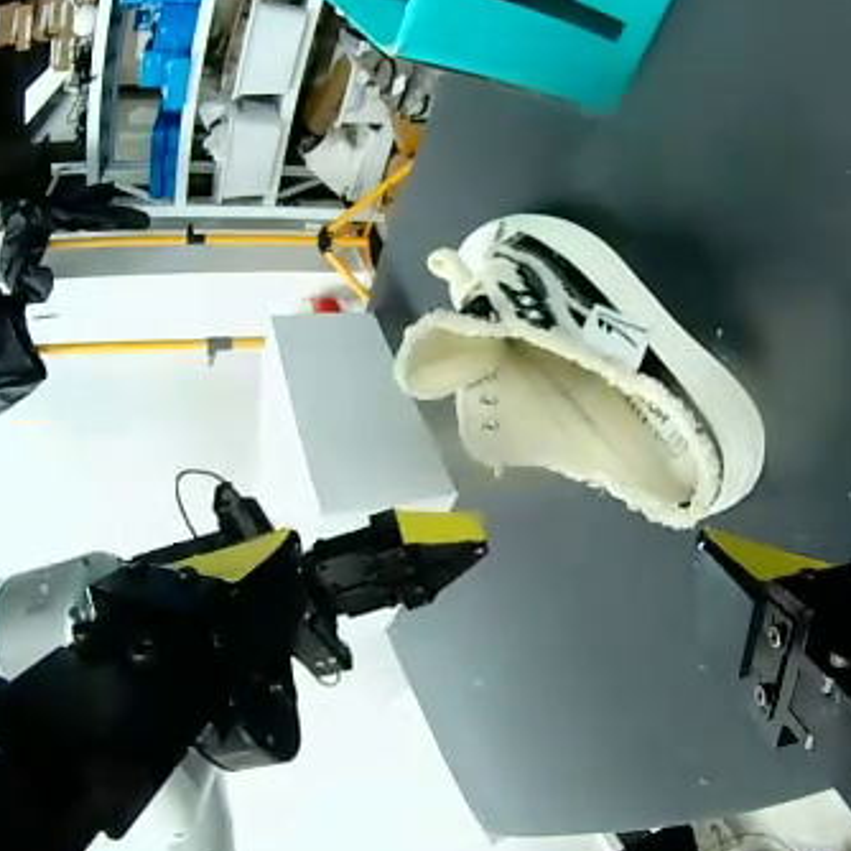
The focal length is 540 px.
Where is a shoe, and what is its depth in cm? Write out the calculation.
Position in the image: (577, 388)
Opposite edges: (495, 472), (658, 303)
Size in the image = sqrt((658 - 495)^2 + (472 - 303)^2) = 235 px
Actual size: about 12.4 cm
Depth = focal length * actual size / size in the image = 540 * 12.4 / 235 = 28.5 cm
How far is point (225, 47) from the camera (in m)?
1.792
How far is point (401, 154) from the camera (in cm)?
224.8
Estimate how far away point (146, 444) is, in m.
1.570
